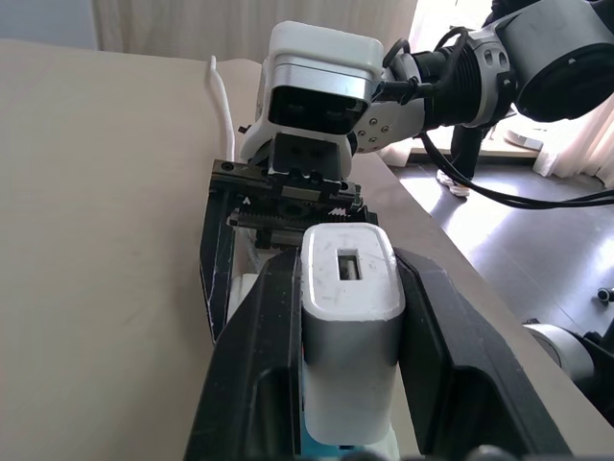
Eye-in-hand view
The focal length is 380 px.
From the camera's point of view, which is nearer: pixel (559,65) or pixel (359,229)?
Pixel (359,229)

In the actual world, pixel (318,339) is how far from pixel (128,247)? Use centimeters.
19.1 centimetres

How much distance separates the camera from pixel (318,339)? Use centimeters.
8.0 centimetres

whats closer to the camera pixel (409,321) or pixel (128,247)
Pixel (409,321)

So how far away from us is pixel (355,336) in this picture? Use centimeters.
7.9 centimetres

